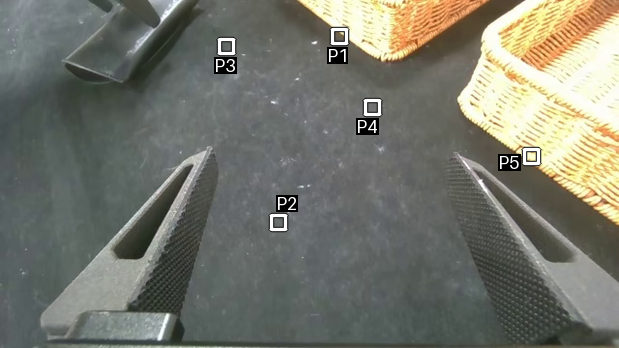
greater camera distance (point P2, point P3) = point P3
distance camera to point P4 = 11.4 in
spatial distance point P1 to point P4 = 4.2 in
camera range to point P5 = 9.4 in
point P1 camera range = 13.5 in
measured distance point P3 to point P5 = 12.6 in
